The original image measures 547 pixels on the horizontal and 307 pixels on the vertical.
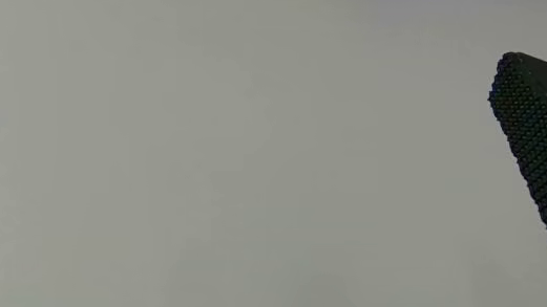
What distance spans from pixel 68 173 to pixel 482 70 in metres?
0.235

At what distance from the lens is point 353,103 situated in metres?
0.353

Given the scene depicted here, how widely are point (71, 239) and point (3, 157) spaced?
0.057m

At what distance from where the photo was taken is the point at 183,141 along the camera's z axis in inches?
12.27

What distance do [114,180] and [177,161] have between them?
0.099 ft

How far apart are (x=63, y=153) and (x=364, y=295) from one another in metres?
0.140

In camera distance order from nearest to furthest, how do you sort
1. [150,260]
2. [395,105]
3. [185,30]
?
[150,260] < [395,105] < [185,30]

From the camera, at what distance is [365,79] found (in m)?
0.370

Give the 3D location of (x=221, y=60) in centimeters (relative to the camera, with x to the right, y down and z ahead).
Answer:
(-2.9, -5.0, 36.4)

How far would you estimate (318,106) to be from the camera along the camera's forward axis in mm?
347

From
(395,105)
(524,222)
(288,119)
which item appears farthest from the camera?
(395,105)

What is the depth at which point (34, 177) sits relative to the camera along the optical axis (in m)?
0.281

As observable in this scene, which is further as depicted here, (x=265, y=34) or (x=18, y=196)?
(x=265, y=34)

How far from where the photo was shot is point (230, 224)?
0.918ft

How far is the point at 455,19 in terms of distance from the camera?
1.418 feet

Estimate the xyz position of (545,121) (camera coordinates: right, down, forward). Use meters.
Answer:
(0.041, -0.005, 0.112)

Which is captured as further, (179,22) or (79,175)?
(179,22)

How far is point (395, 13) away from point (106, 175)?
222 millimetres

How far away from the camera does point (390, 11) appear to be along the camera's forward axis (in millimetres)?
428

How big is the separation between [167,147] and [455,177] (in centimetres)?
13.1

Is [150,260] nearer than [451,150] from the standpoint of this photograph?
Yes

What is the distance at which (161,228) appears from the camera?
27.3 cm

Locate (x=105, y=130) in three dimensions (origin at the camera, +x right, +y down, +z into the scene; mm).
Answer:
(-78, -11, 310)
